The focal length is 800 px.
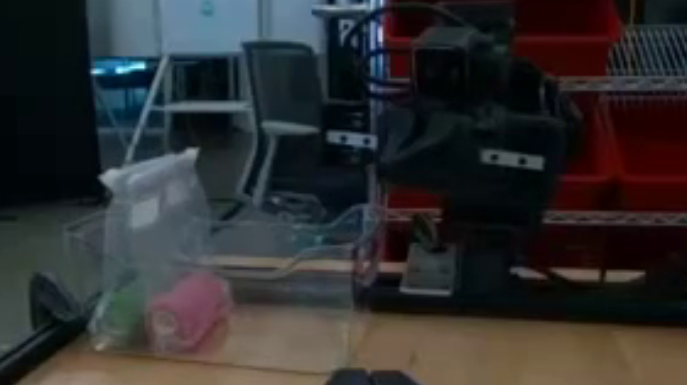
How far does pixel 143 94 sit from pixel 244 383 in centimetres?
479.8

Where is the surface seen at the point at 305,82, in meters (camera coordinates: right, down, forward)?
(-0.164, -0.451, 3.348)

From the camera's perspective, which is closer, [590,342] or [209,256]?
[590,342]

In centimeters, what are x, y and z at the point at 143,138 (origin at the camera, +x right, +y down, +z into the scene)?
(-133.2, -35.3, 526.1)

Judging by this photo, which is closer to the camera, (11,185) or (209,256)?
(209,256)

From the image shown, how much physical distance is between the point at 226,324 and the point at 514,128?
316mm

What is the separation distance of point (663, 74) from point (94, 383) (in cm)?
184.1

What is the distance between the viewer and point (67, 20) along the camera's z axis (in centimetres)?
477.4

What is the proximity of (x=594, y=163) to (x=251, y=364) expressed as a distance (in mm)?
1605

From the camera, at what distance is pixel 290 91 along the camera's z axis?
3329mm

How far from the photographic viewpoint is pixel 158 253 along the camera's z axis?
67.1 cm

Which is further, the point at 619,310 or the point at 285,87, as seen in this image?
the point at 285,87

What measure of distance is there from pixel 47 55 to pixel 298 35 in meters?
1.501

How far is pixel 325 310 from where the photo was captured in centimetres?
75.8

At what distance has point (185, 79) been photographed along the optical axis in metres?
5.194

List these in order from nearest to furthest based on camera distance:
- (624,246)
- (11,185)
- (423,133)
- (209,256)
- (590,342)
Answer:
1. (423,133)
2. (590,342)
3. (209,256)
4. (624,246)
5. (11,185)

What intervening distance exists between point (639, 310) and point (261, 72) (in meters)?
2.757

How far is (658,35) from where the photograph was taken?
215.7 centimetres

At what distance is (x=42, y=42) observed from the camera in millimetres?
4630

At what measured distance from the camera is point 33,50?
458.4 cm

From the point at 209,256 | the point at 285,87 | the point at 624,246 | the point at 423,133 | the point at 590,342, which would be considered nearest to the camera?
the point at 423,133

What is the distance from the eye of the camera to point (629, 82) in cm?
201.0

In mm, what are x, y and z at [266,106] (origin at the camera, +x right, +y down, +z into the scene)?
(-323, -347, 3298)
